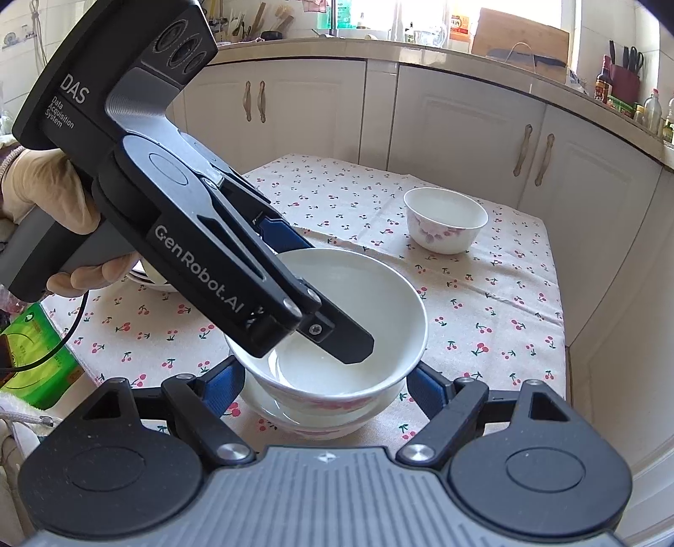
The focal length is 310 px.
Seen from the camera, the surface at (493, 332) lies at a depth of 0.272 m.
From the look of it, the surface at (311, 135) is 0.856 m from the camera.
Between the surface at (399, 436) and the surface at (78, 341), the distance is 0.308 m.
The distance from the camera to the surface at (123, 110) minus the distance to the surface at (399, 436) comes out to -0.112 m.
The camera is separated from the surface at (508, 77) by 0.481 m.
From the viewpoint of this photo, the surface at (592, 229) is 0.595 m away.
